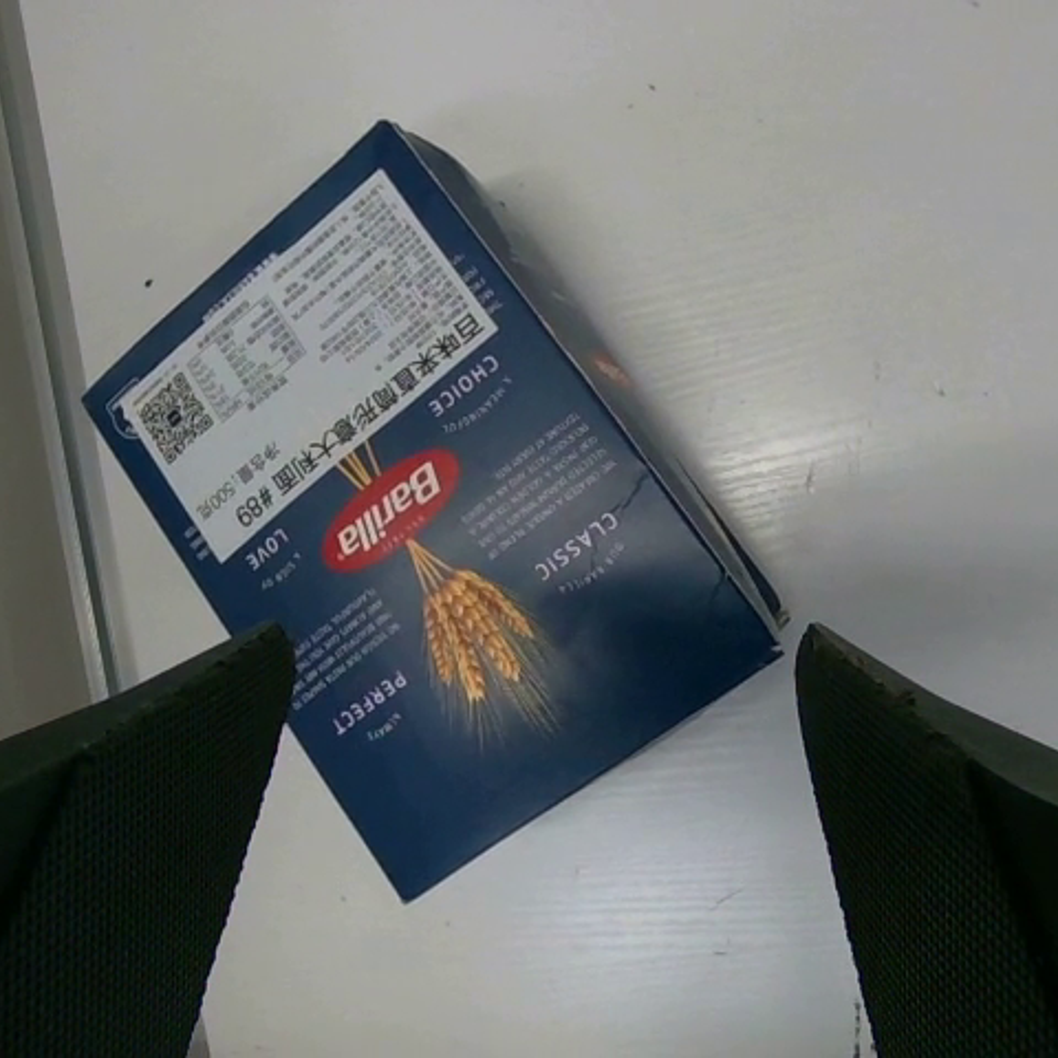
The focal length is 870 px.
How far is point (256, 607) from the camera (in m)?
0.264
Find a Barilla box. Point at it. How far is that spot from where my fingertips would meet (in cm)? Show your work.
Where the fingertips would meet: pixel (537, 634), depth: about 14.9 cm
Barilla box: pixel (389, 450), depth: about 25.2 cm
Forward = object depth - fingertip depth = 25.2 - 14.9 = 10.3 cm
Right of the fingertips: about -4.7 cm
Down from the fingertips: about -4.2 cm
Total distance = sqrt(forward^2 + right^2 + down^2) = sqrt(10.3^2 + (-4.7)^2 + (-4.2)^2) = 12.1 cm
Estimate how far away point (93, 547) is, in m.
0.385
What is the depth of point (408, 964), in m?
0.340
